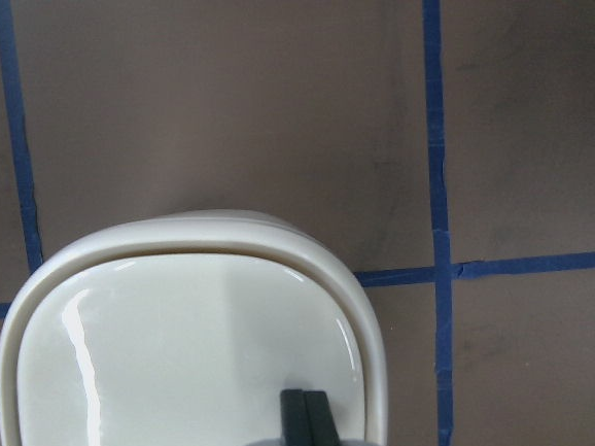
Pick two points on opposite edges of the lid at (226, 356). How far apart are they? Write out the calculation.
True size ≈ 11.1 cm
Edge pixels: (17, 395), (352, 334)
Size in pixels = √((352 - 17)² + (395 - 334)²) = 341 px
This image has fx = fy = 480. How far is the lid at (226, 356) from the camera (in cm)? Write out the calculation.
Depth = focal length × true size / size in pixels = 480 × 11.1 / 341 = 15.6 cm
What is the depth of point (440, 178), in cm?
28.1
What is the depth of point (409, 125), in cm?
27.6
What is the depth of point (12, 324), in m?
0.15
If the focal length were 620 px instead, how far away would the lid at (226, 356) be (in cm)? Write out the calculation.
Depth = focal length × true size / size in pixels = 620 × 11.1 / 341 = 20.2 cm
